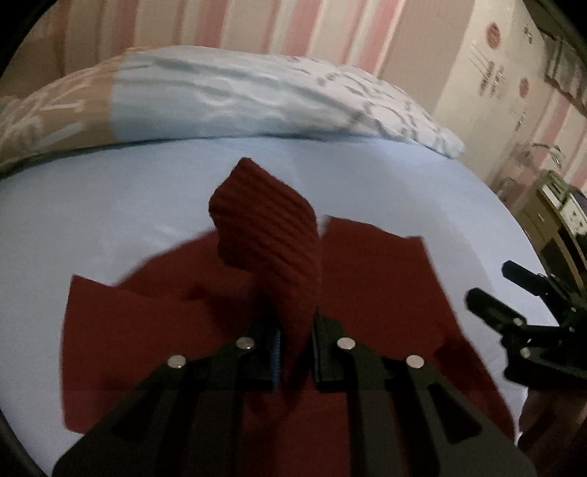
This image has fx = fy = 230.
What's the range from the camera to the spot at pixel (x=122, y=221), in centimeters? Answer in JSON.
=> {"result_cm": 24.1}
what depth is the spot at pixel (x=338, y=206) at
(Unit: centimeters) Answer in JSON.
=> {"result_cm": 34.9}
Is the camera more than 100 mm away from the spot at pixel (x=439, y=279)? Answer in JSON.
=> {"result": true}
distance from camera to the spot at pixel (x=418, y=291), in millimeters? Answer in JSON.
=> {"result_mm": 253}
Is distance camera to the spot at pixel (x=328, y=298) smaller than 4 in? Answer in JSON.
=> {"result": false}
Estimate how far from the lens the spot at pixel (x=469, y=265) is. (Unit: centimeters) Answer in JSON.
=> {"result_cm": 33.9}
